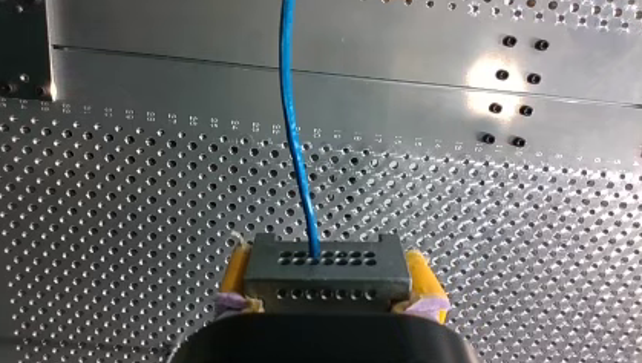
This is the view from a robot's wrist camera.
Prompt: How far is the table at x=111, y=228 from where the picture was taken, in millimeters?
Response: 476

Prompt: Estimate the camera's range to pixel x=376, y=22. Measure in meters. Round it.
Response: 0.42

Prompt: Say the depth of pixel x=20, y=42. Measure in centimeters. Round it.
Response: 42

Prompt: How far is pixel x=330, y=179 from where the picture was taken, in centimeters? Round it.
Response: 47

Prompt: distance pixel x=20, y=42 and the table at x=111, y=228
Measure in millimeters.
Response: 191

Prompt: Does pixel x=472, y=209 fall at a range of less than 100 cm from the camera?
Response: yes

